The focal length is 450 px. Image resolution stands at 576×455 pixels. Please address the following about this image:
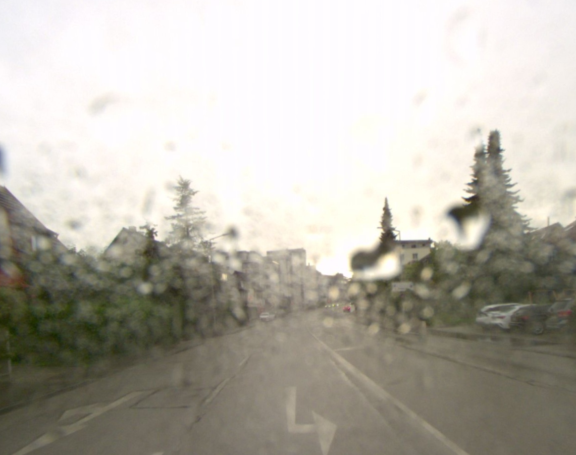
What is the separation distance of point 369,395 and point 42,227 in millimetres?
21371

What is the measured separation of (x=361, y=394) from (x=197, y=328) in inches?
1206

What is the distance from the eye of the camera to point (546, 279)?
152 ft

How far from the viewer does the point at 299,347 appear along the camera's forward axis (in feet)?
69.6

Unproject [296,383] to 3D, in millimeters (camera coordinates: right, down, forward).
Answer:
(214, 3743, 10241)

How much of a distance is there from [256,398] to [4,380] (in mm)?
6292

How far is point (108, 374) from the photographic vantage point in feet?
42.1

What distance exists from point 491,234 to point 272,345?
86.4 feet

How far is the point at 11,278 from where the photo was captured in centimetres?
1953

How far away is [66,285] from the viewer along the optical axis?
15680mm

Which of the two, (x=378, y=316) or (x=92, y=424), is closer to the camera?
(x=92, y=424)

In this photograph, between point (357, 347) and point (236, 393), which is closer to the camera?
point (236, 393)

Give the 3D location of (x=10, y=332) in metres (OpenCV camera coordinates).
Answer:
(-6.42, 2.48, 10.34)

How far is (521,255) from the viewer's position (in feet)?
145

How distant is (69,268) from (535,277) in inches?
1822

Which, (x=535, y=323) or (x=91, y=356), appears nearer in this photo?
(x=91, y=356)

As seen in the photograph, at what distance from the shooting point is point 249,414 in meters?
7.26

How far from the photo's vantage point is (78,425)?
6900mm

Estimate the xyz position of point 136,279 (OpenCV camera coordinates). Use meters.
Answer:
(-8.00, 2.93, 24.09)

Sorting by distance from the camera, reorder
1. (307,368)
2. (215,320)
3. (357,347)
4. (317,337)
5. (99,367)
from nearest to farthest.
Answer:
(307,368)
(99,367)
(357,347)
(317,337)
(215,320)

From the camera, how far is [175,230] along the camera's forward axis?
43.8 meters

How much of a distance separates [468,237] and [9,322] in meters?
38.3

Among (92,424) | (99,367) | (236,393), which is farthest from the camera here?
(99,367)
